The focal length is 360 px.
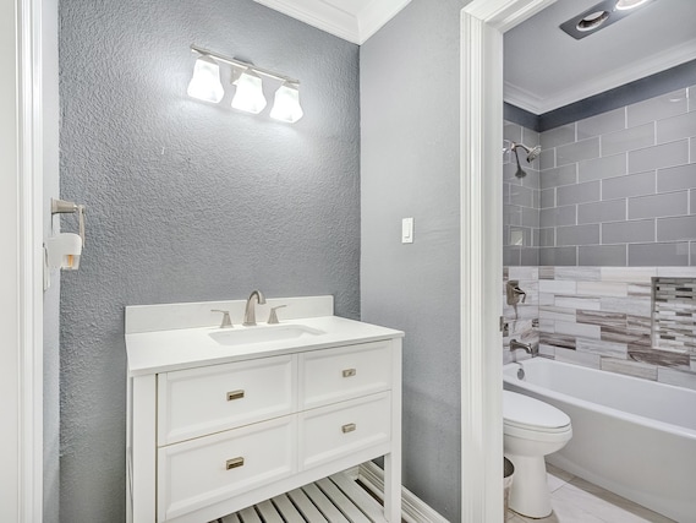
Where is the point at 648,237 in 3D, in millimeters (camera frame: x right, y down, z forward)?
(1871, -153, 2235)

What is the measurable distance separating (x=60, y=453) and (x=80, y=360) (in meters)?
0.32

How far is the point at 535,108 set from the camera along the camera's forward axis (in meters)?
2.75

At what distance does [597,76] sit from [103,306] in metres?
3.14

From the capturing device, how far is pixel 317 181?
5.98 feet

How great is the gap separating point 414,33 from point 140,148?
127cm

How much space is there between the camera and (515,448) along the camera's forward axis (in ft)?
5.40

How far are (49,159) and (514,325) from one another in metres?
2.72

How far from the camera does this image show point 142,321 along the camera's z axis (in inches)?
55.1

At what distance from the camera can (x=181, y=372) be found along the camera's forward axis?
1.02 meters

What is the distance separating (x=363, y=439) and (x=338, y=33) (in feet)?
6.37

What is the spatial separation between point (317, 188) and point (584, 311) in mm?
2087

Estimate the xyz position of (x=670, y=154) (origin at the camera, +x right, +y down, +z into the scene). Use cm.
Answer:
(194, -64, 216)

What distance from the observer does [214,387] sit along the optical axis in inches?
42.1

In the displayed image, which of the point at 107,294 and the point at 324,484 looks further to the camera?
the point at 324,484

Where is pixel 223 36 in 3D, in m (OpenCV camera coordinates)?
(-0.56, -1.00, 1.59)

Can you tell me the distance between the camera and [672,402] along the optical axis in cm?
209

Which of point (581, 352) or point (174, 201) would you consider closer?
point (174, 201)

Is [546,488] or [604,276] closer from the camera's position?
[546,488]

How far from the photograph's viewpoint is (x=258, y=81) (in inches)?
62.9

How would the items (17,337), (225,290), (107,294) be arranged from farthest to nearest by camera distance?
(225,290)
(107,294)
(17,337)

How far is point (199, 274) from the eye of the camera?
5.03 feet

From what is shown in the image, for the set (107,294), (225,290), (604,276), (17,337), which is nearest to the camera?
(17,337)
